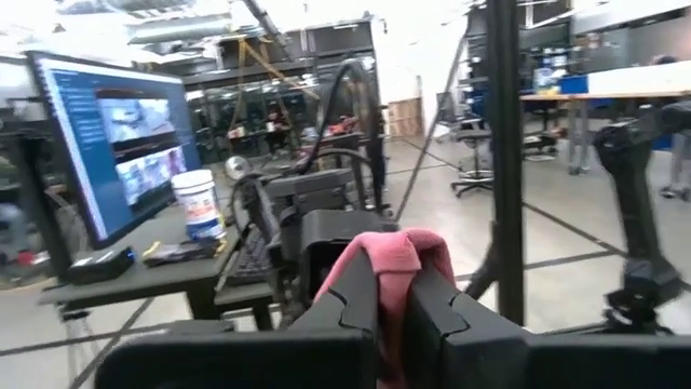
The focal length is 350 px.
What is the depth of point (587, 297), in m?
2.232
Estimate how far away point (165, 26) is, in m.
5.119
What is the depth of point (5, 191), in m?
3.849
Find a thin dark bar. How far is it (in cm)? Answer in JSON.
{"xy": [510, 135], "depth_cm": 50.0}
